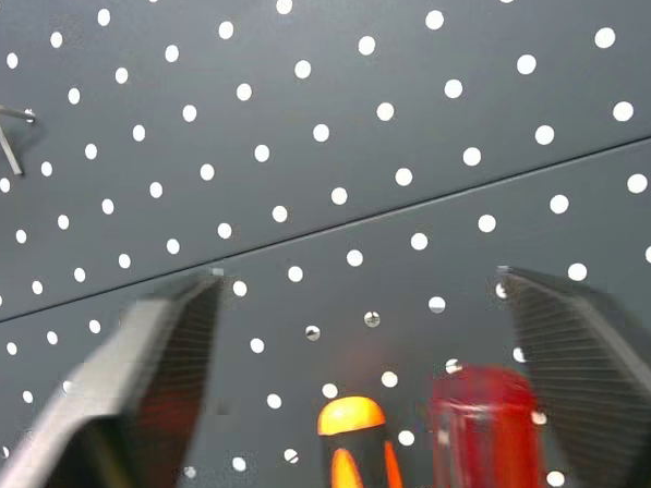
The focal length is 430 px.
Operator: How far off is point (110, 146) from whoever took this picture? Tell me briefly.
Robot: Around 183 mm.
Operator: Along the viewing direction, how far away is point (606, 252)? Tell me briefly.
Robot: Estimated at 139 mm.
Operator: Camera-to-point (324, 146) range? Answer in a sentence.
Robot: Point (324, 146) sits about 161 mm away.
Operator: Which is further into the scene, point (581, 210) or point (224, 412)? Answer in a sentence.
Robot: Point (224, 412), it's more distant.
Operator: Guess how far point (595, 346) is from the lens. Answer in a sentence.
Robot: It's 69 mm away.
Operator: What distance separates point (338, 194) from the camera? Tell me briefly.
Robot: Looks like 161 mm.
